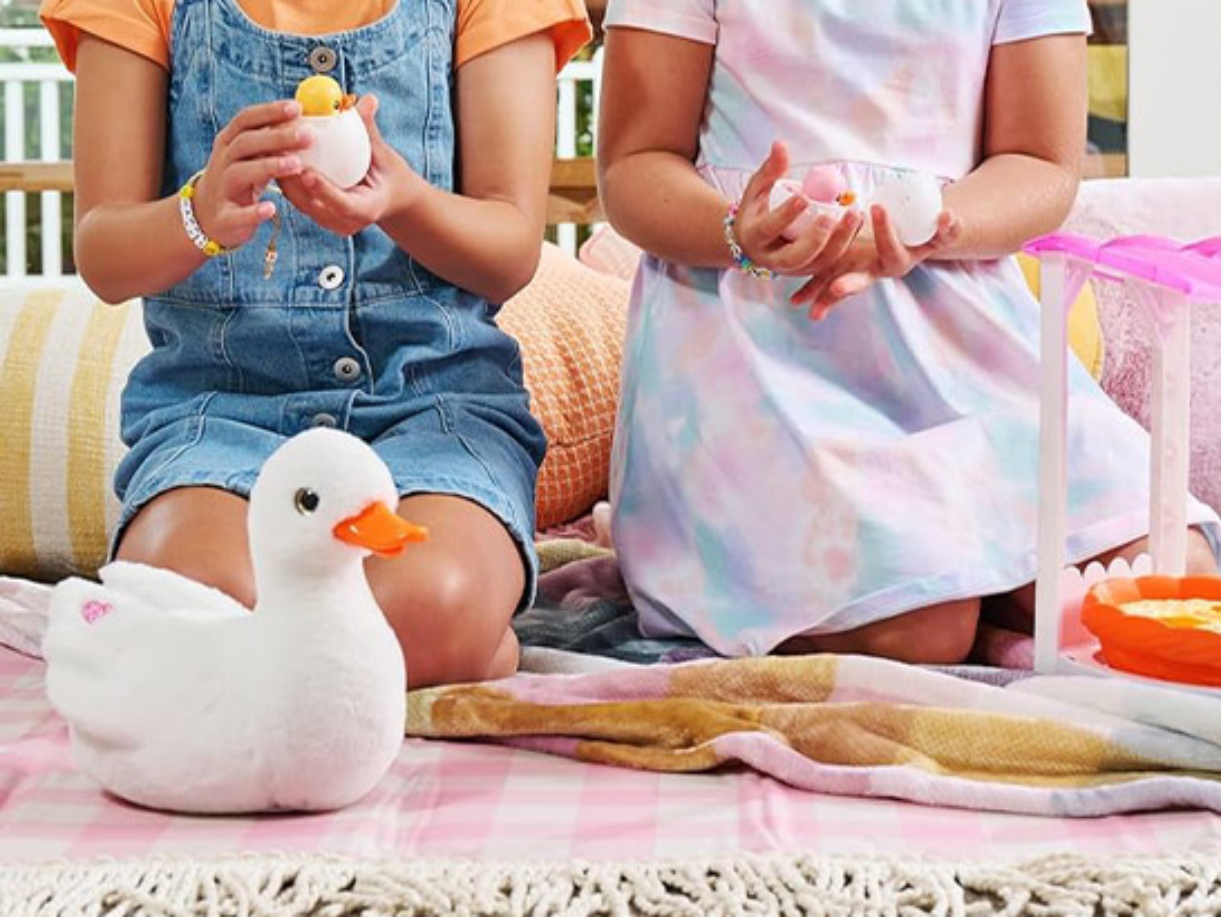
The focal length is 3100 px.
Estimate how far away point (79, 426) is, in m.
2.56
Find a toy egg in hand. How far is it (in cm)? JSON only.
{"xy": [334, 133], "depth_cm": 192.2}
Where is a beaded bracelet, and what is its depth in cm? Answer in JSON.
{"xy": [213, 244], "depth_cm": 200.8}
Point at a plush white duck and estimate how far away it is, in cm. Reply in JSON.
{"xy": [247, 667], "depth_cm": 170.0}
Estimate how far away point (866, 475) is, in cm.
216.5
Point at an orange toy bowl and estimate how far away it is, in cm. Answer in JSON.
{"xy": [1215, 647], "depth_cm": 194.5}
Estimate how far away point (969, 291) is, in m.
2.27
